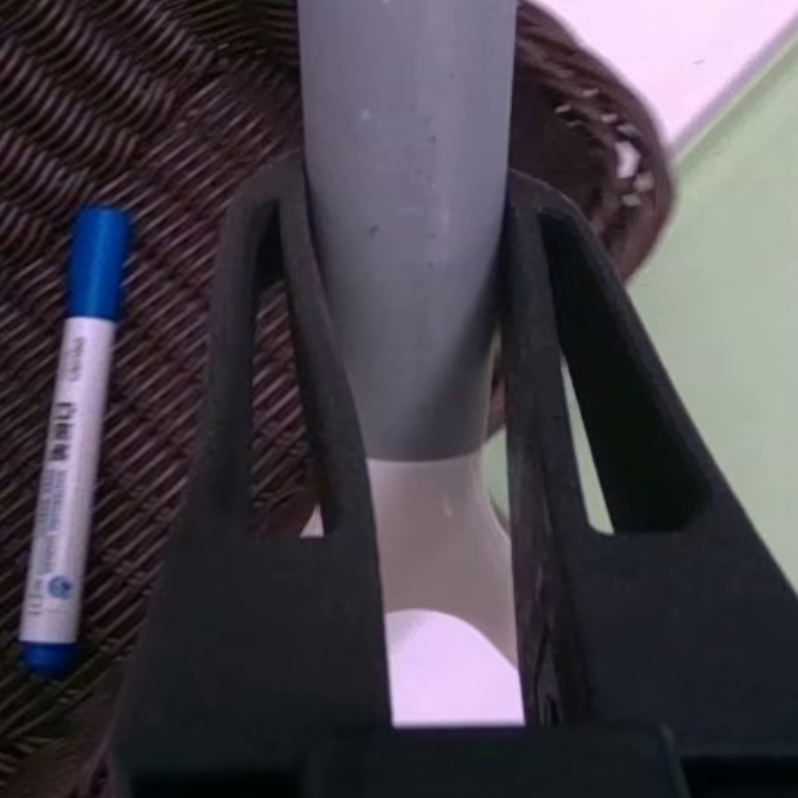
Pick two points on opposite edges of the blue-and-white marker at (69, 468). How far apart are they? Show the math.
True size ~ 14.9 cm
Edge pixels: (44, 675), (102, 208)
Size in the image = sqrt((102 - 44)**2 + (675 - 208)**2) = 471 px
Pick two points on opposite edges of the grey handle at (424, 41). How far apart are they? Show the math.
True size ~ 2.8 cm
Edge pixels: (300, 41), (512, 41)
Size in the image = 512 - 300 = 212 px
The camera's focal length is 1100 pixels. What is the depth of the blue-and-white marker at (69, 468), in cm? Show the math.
Distance = focal length * true size / size in the image = 1100 * 14.9 / 471 = 34.8 cm
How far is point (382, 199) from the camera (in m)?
0.14
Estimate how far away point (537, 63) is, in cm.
27.1
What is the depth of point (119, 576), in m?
0.35
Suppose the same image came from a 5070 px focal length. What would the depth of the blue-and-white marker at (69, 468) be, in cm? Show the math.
Distance = focal length * true size / size in the image = 5070 * 14.9 / 471 = 160.4 cm
